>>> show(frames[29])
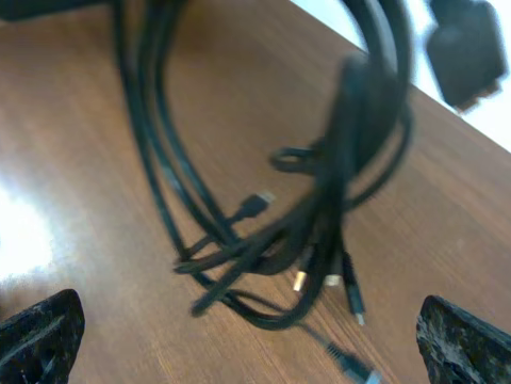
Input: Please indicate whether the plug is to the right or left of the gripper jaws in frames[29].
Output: right
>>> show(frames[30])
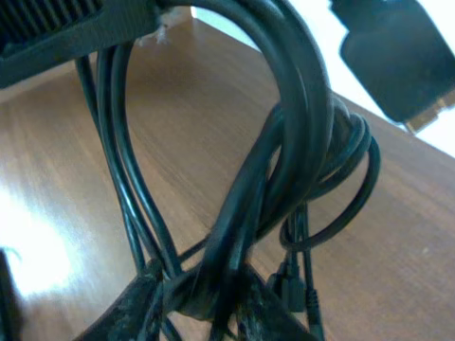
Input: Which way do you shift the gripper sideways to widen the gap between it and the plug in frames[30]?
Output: left
